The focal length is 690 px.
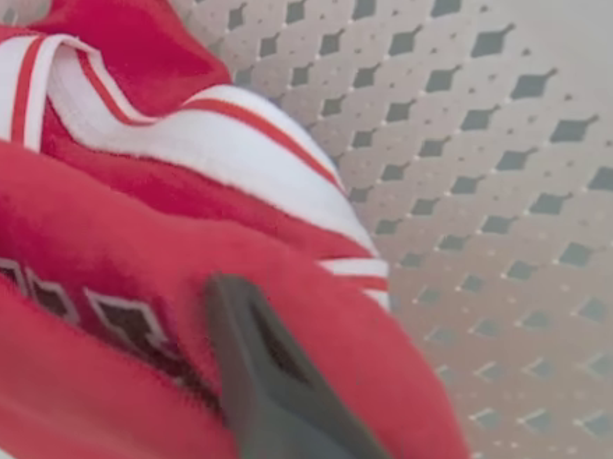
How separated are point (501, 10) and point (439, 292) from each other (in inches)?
2.71

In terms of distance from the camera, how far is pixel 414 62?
0.156 metres

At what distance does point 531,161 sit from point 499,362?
0.147 feet

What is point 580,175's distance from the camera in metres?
0.149

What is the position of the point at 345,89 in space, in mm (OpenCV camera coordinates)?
(9, -33, 170)

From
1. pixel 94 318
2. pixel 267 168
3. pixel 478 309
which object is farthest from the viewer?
pixel 478 309

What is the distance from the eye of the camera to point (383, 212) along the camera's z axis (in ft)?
0.604

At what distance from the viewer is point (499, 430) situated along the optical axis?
0.163m

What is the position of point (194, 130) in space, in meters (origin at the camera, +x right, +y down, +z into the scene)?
(-0.023, -0.021, 0.149)

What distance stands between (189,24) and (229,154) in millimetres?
52

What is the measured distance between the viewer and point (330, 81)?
17.0 cm

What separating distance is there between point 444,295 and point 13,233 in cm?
10.6

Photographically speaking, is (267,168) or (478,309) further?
(478,309)

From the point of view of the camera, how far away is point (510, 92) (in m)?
0.148

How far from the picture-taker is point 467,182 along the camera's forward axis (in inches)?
6.52

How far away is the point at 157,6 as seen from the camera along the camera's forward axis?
6.90 inches

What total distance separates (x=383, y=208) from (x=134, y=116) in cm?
6.6

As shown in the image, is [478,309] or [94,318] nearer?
[94,318]

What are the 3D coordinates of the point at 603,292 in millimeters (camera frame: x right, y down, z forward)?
(55, 12, 153)

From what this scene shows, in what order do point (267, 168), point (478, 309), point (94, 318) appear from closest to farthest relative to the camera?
1. point (94, 318)
2. point (267, 168)
3. point (478, 309)

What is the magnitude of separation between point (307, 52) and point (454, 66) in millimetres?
34

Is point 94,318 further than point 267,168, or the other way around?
point 267,168

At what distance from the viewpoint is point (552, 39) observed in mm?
138
